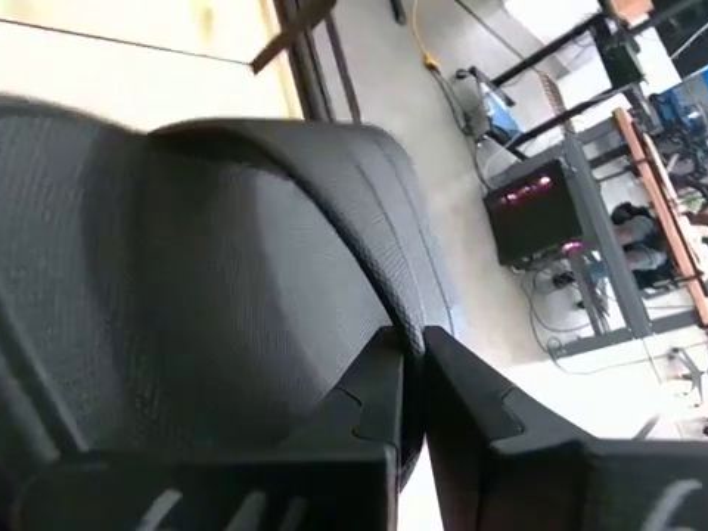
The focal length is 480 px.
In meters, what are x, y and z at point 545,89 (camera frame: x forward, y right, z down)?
(4.291, 1.741, -1.604)

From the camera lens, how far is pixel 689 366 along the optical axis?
3838mm

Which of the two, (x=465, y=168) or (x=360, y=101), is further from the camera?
(x=465, y=168)

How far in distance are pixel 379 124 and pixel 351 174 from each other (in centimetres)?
246.3

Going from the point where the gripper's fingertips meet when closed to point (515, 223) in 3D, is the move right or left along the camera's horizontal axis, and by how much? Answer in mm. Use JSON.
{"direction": "right", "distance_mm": 985}

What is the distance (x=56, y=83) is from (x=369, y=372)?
22.3cm

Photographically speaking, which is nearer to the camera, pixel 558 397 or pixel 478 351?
pixel 478 351

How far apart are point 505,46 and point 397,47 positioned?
2.25 metres

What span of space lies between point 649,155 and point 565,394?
1.52 m

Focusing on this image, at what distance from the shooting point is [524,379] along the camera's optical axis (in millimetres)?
2643

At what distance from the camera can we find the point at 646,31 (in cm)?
279.1

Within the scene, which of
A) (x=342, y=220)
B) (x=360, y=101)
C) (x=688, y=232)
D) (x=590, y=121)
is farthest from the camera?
(x=590, y=121)

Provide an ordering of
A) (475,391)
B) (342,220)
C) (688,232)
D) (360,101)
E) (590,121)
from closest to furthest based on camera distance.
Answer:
(475,391) → (342,220) → (360,101) → (688,232) → (590,121)

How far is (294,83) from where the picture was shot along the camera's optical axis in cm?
40.8

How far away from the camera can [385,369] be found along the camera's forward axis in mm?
81

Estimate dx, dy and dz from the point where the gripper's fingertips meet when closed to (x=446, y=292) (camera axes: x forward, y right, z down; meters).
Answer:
(0.007, 0.008, -0.012)

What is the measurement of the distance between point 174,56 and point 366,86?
7.748ft

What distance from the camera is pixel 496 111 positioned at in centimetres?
336.1

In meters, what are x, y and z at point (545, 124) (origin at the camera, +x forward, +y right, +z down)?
(3.321, 1.347, -0.991)

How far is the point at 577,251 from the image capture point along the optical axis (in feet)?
9.42

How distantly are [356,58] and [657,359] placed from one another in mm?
3551

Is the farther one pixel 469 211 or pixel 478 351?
pixel 469 211

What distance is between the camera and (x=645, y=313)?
2711 mm

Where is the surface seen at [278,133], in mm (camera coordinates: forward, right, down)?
(103, -16, -28)

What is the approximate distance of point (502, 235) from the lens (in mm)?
2972

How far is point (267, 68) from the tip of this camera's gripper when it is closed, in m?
0.30

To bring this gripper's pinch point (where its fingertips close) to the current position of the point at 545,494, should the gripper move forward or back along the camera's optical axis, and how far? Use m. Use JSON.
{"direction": "back", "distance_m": 0.065}
